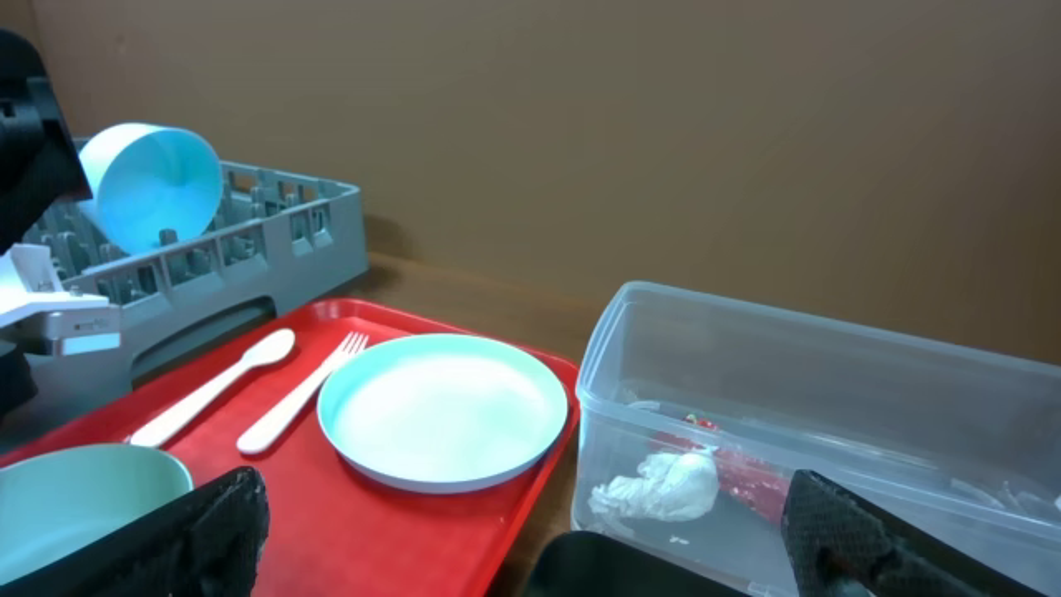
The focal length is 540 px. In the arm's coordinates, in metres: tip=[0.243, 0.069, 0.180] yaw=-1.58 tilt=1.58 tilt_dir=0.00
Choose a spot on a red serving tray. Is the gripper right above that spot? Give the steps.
Red serving tray: at (367, 539)
Spot straight below the gripper: below the picture
Gap right in the picture ~ -0.074 m
Gap up in the picture ~ 0.147 m
Picture right, in the arm's axes = (cos(yaw), sin(yaw)) = (cos(-1.58), sin(-1.58)) = (-0.009, -1.000)
Picture up, in the arm's axes = (-sin(yaw), cos(yaw)) = (1.000, -0.009)
Move = gap right * picture right + gap up * picture up = -0.074 * (-0.009, -1.000) + 0.147 * (1.000, -0.009) = (0.148, 0.073) m
New position = tip + move = (0.243, 0.069) + (0.148, 0.073) = (0.391, 0.142) m
Distance to move = sqrt(0.148**2 + 0.073**2) = 0.165 m
Lined up (within 0.02 m)? 0.165 >= 0.02, so no
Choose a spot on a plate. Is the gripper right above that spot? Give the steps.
Plate: at (443, 405)
Spot straight below the gripper: below the picture
Gap right in the picture ~ -0.051 m
Gap up in the picture ~ 0.276 m
Picture right, in the arm's axes = (cos(yaw), sin(yaw)) = (cos(-1.58), sin(-1.58)) = (-0.009, -1.000)
Picture up, in the arm's axes = (-sin(yaw), cos(yaw)) = (1.000, -0.009)
Move = gap right * picture right + gap up * picture up = -0.051 * (-0.009, -1.000) + 0.276 * (1.000, -0.009) = (0.276, 0.049) m
New position = tip + move = (0.243, 0.069) + (0.276, 0.049) = (0.519, 0.118) m
Distance to move = sqrt(0.276**2 + 0.049**2) = 0.280 m
Lined up (within 0.02 m)? 0.280 >= 0.02, so no
